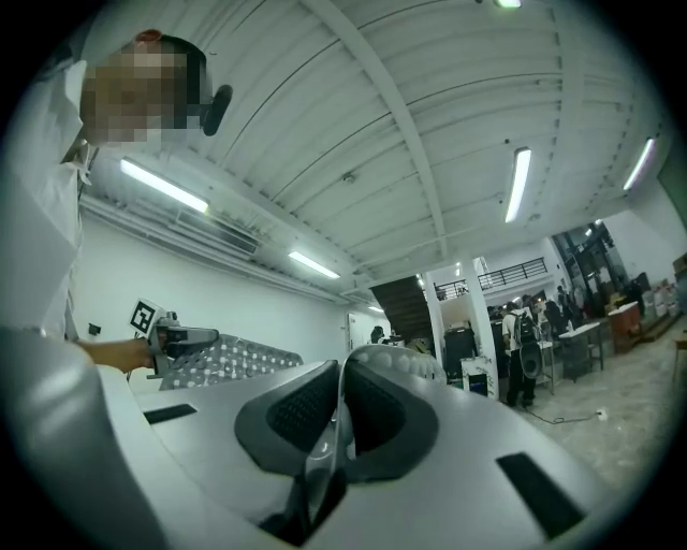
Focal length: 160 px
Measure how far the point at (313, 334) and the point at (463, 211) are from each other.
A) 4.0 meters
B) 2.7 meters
A) 4.0 meters
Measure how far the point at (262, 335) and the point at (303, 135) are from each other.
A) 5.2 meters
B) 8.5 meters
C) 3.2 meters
C) 3.2 meters
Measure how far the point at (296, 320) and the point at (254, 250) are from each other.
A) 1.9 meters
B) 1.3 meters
A) 1.9 meters
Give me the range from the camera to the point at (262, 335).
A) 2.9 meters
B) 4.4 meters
A) 2.9 meters
